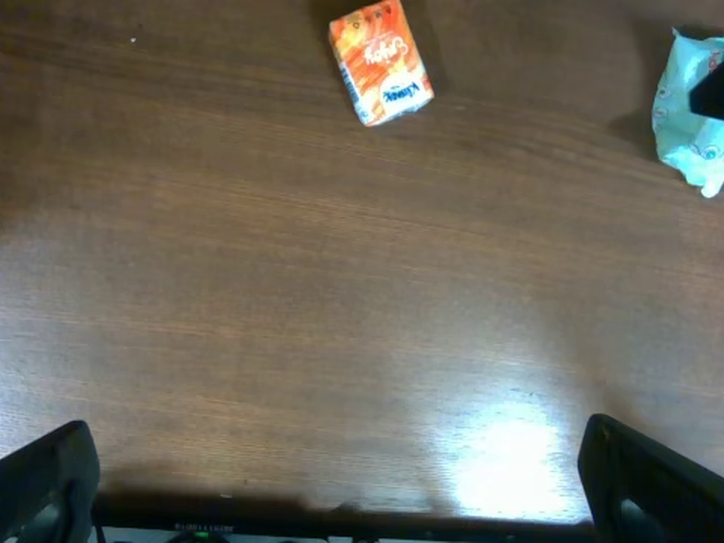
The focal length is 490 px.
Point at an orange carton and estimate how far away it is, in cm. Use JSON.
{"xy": [373, 42], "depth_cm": 34.0}
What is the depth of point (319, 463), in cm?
40.3
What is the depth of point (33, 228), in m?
0.347
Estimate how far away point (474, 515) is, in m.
0.432
